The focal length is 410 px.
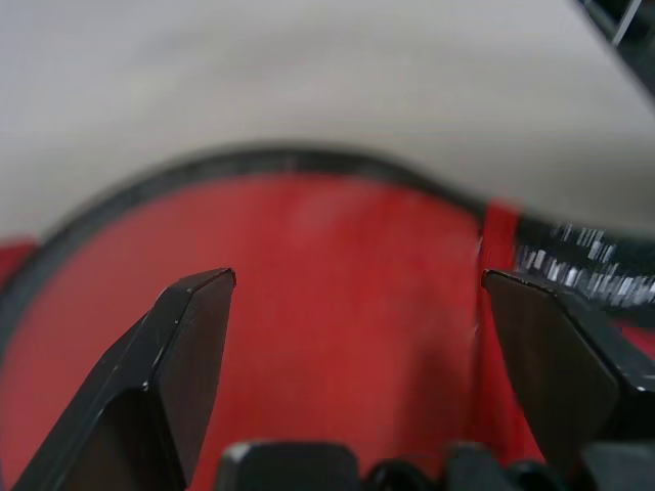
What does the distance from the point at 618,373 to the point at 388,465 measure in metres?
0.037

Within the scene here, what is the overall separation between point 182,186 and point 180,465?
136mm

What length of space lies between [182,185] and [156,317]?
122mm

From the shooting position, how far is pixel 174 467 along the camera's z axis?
0.065 m

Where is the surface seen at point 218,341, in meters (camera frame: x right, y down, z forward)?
(-0.025, 0.020, 0.088)

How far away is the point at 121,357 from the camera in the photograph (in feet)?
0.202

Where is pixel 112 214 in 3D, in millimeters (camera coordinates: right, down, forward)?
(-94, -15, 171)

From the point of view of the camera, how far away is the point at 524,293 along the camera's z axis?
0.280 ft

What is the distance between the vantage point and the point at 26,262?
0.157 m

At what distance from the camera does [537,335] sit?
0.258ft

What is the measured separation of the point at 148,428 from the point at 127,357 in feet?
0.036

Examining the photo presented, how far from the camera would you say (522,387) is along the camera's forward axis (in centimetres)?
8.4

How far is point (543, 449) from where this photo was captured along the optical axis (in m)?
0.075

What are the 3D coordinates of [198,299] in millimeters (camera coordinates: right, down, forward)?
(-25, 10, 76)

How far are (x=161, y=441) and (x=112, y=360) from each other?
0.015 metres

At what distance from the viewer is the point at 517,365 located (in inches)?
3.42

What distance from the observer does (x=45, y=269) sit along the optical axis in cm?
15.5
